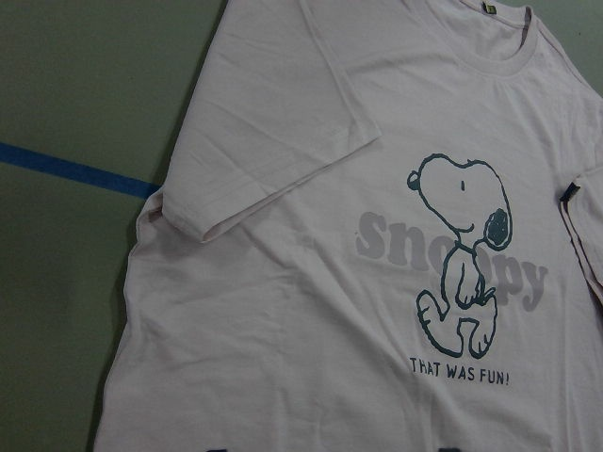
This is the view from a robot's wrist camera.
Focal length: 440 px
### So how far away from us is the spot at pixel (169,301) in this picture?
248 mm

### So how far away from us is the spot at pixel (220,129) in this picture?
280 mm

### So how far away from us is the spot at pixel (133,174) in this picture?
253 mm

